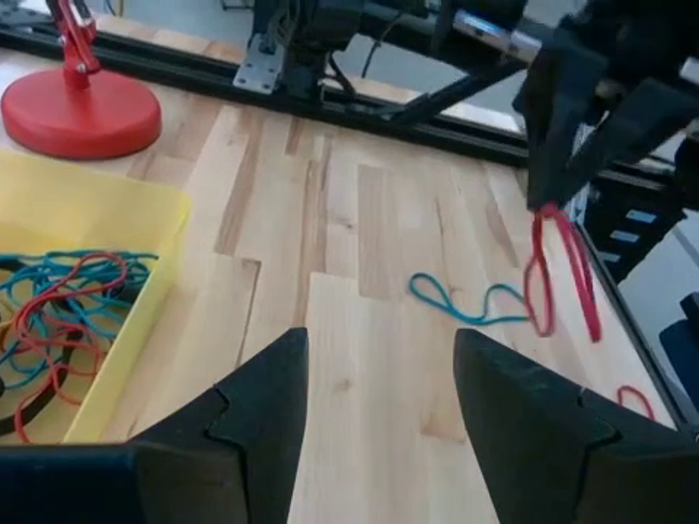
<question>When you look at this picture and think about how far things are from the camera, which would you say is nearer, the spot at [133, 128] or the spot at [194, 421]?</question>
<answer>the spot at [194, 421]</answer>
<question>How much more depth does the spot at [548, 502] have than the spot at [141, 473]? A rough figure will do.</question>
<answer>34 mm</answer>
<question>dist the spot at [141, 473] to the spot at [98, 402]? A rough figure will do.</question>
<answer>250 mm</answer>
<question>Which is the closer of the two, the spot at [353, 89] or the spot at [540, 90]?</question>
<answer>the spot at [540, 90]</answer>
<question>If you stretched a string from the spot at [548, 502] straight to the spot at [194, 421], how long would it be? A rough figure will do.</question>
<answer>52 mm</answer>
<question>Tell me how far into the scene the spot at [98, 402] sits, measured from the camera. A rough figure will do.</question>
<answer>246 mm</answer>
